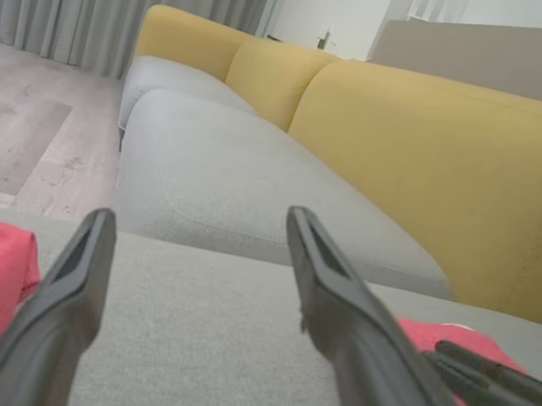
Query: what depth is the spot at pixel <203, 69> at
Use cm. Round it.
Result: 270 cm
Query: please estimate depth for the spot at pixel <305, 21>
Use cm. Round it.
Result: 266 cm
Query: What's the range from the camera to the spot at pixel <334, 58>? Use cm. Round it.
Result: 172 cm
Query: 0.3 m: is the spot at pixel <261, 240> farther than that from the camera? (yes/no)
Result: yes
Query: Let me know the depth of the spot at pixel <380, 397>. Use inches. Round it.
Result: 3 in
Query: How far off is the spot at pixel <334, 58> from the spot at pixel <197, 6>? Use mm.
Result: 2083 mm
